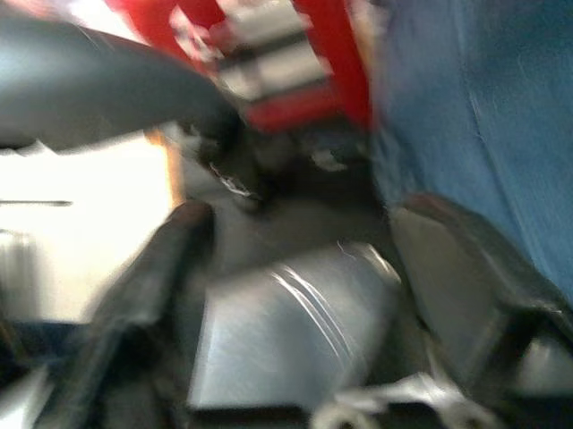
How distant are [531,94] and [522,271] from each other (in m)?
0.137

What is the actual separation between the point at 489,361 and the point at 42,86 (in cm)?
28.2

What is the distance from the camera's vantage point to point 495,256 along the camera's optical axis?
67mm

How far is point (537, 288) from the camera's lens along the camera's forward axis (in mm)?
62

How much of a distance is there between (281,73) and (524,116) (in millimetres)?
646

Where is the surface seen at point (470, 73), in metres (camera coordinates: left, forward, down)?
(-0.108, 0.213, -0.080)

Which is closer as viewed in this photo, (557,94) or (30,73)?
(557,94)

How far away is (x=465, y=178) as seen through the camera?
0.233 metres

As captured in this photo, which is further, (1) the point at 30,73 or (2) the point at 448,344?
(1) the point at 30,73

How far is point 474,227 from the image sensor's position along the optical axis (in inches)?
2.93

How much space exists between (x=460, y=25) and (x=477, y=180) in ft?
0.308

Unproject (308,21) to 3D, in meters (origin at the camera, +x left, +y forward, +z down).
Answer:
(-0.030, 0.514, -0.267)

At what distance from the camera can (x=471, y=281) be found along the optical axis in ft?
0.223

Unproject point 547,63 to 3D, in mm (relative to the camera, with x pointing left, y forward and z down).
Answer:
(-108, 151, -61)

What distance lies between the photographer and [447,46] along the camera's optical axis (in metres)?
0.236

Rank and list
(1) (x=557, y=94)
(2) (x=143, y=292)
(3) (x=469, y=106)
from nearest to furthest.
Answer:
(2) (x=143, y=292) < (1) (x=557, y=94) < (3) (x=469, y=106)

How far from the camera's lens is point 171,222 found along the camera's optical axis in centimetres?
8.2

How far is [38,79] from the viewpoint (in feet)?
0.769

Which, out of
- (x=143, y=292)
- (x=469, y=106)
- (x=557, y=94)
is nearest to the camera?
(x=143, y=292)

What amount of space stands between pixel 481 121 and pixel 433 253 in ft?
0.523

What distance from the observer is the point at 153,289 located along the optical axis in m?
0.062

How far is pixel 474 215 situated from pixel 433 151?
0.210m

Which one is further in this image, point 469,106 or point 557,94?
point 469,106
